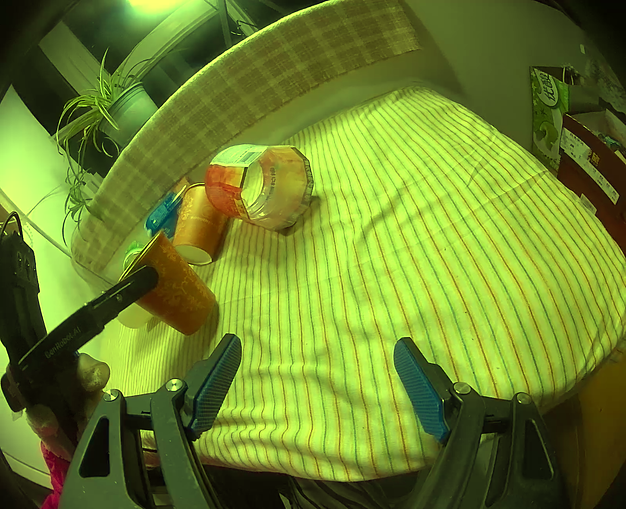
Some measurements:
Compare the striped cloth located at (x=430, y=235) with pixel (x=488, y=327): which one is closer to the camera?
pixel (x=488, y=327)
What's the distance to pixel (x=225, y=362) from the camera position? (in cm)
9.2 cm
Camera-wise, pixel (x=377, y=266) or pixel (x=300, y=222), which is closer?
pixel (x=377, y=266)
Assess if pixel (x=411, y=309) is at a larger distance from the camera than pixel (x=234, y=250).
no
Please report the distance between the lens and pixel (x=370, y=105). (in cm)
28.6 cm
